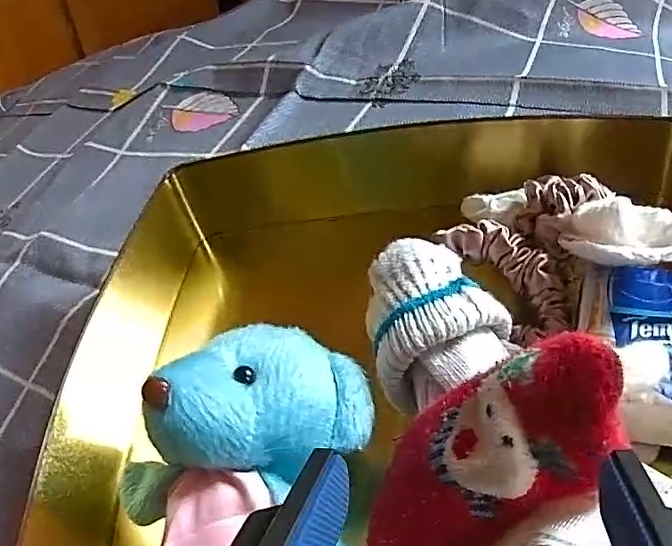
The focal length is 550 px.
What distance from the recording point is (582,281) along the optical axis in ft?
0.660

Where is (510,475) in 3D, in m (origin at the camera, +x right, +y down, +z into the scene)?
(0.045, 0.054, 0.132)

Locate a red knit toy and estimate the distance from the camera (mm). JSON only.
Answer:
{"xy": [503, 467], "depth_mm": 133}

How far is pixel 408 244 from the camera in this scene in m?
0.213

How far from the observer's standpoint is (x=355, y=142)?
0.275m

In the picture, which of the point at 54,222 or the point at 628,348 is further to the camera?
the point at 54,222

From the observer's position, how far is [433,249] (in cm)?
21.0

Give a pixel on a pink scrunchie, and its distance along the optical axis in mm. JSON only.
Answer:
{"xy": [530, 244], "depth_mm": 220}

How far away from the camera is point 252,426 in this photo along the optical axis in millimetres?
161

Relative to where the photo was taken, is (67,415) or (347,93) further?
(347,93)

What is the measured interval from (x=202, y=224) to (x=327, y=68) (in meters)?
0.195

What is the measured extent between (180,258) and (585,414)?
0.781ft

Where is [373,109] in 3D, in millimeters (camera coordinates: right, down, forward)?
(24, -121, 393)

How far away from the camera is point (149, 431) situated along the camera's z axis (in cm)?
16.1

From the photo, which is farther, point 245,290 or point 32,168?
point 32,168

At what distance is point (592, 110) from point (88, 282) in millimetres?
350

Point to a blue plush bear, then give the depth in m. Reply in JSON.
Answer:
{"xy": [258, 404], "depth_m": 0.164}

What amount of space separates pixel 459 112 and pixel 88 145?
34.4 centimetres

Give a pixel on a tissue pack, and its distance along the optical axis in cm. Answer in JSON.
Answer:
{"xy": [663, 342], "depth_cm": 17.1}

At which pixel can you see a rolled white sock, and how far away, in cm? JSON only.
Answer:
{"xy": [432, 324], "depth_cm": 18.4}

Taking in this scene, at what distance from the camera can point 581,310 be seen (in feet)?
0.642

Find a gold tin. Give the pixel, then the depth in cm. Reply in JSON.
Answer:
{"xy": [200, 262], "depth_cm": 31.3}

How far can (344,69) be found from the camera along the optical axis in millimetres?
435
